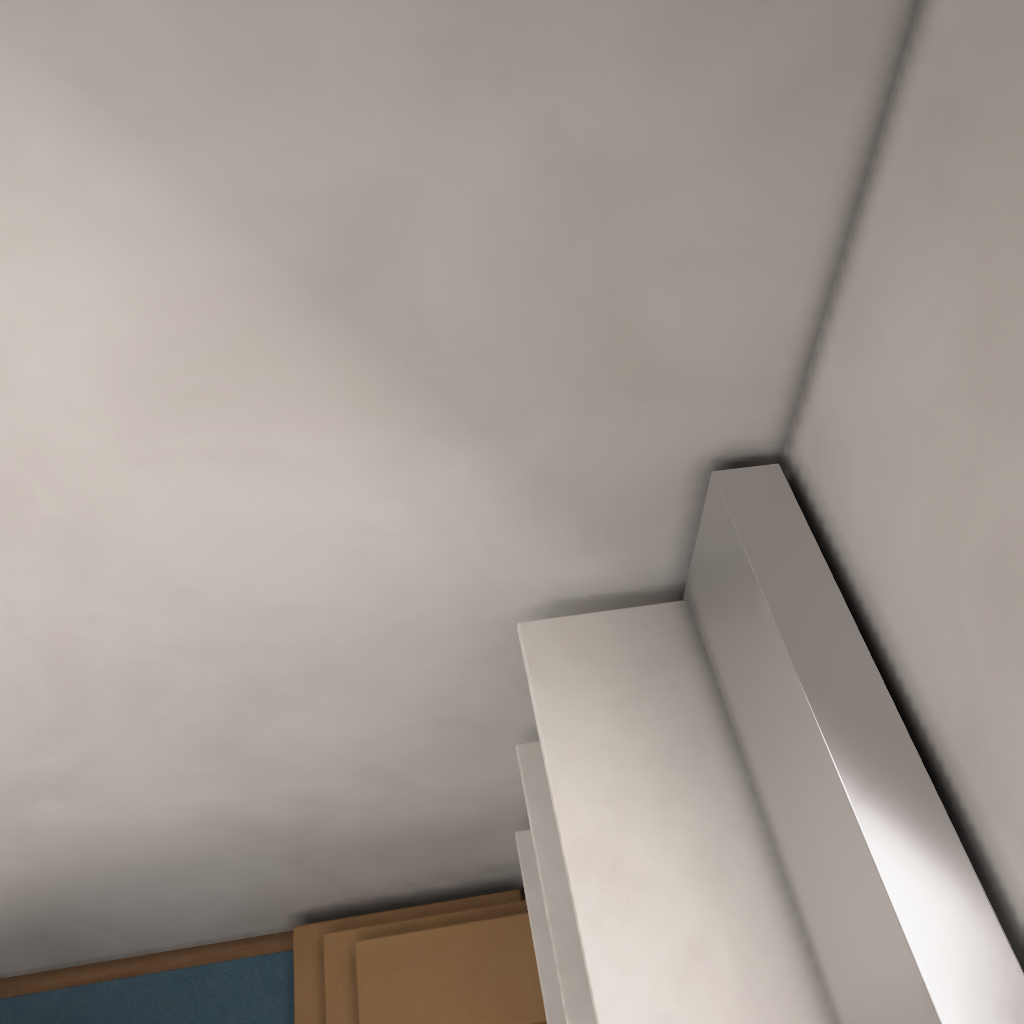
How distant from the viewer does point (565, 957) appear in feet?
5.19

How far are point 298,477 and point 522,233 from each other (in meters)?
0.45

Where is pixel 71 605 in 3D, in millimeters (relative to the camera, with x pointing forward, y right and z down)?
(1410, -640, 136)

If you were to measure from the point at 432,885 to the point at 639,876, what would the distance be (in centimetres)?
129.7

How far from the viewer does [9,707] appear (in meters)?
1.57

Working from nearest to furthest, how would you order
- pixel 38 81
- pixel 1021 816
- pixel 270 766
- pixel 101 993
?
pixel 38 81 → pixel 1021 816 → pixel 270 766 → pixel 101 993

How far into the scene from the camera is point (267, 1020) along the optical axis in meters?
2.35

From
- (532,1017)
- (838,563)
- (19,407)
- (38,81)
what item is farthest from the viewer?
(532,1017)

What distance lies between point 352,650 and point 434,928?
1.00 metres

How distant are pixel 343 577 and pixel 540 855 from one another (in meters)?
0.63

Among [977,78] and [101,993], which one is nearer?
[977,78]

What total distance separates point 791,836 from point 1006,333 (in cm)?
68.0

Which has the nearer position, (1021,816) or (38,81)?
(38,81)

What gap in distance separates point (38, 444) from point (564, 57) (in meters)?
0.76

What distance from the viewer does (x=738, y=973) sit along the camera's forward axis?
1191 mm

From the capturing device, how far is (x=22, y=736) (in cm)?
164.0

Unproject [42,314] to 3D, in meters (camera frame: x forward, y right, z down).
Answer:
(1.046, -0.506, -0.213)

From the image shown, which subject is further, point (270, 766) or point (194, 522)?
point (270, 766)

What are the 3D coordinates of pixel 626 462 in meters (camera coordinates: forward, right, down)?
(1.374, 0.162, -0.070)

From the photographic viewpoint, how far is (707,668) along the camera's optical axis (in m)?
1.48

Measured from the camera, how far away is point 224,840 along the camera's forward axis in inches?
80.84

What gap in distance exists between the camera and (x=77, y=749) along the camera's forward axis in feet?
5.57

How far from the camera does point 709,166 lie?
3.425 feet
